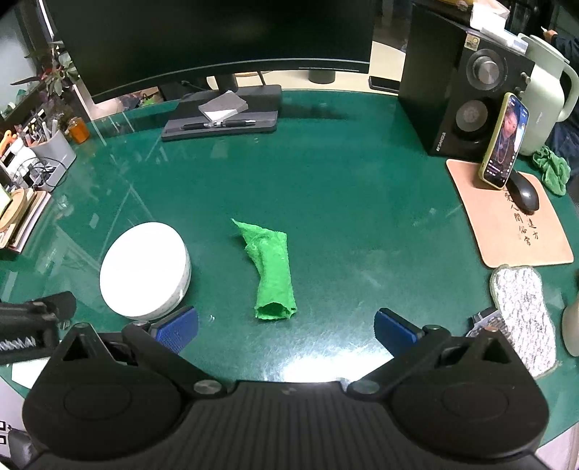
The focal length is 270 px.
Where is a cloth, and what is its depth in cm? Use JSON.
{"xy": [266, 247], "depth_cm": 27.6}
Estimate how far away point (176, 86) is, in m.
1.506
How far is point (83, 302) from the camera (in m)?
0.285
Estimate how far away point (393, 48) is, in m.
0.813
